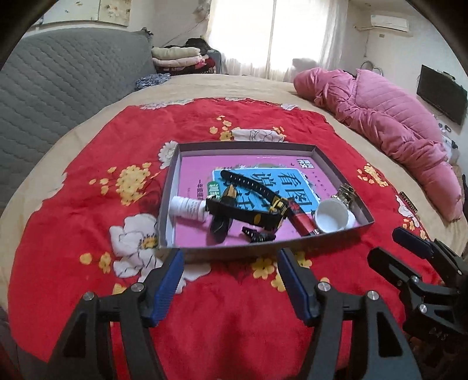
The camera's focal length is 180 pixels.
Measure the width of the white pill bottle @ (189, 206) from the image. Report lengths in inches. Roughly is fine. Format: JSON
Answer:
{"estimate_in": 1}
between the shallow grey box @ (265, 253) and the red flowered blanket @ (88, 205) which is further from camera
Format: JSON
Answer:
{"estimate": "red flowered blanket"}
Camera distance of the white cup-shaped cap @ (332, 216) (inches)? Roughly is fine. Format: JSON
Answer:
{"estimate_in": 9}
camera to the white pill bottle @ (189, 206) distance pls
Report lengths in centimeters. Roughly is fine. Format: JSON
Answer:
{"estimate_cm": 22}
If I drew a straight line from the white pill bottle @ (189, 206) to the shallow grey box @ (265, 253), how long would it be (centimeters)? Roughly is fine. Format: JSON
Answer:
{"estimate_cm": 11}
